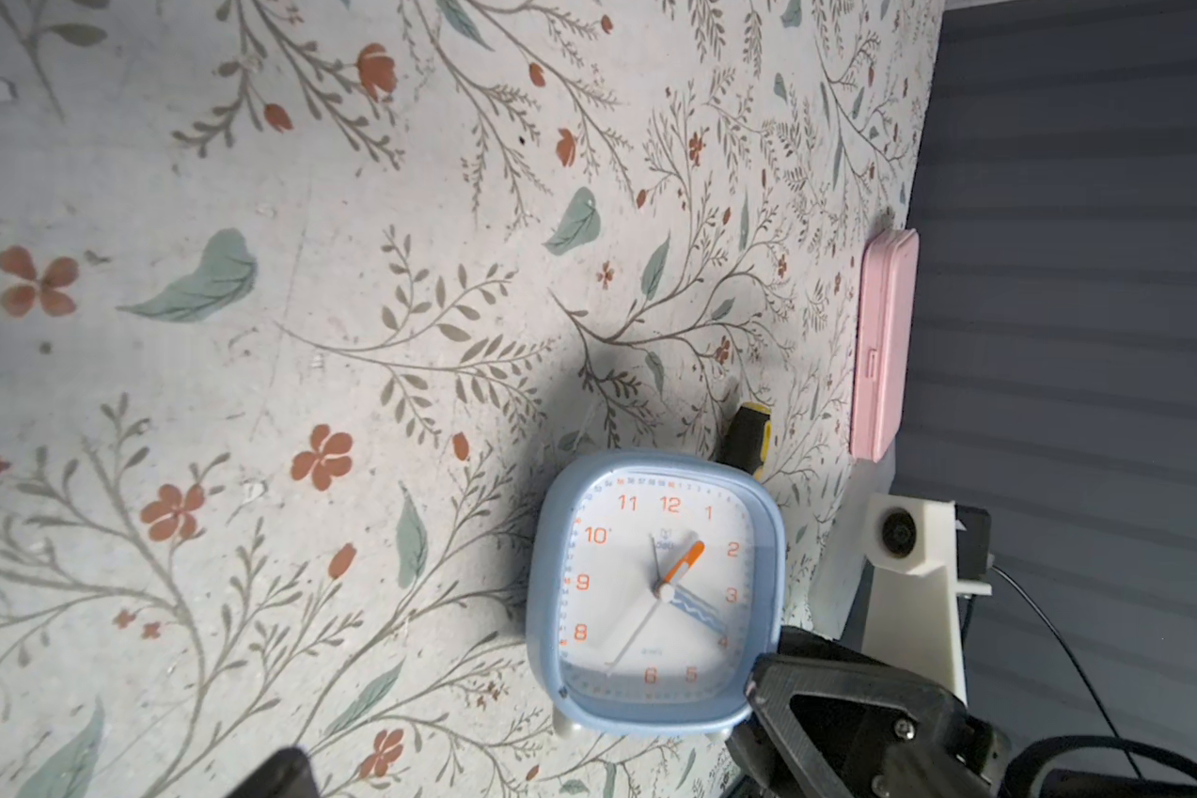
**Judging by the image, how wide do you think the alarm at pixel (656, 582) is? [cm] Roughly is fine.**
9 cm

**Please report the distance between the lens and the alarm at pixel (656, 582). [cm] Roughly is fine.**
22 cm

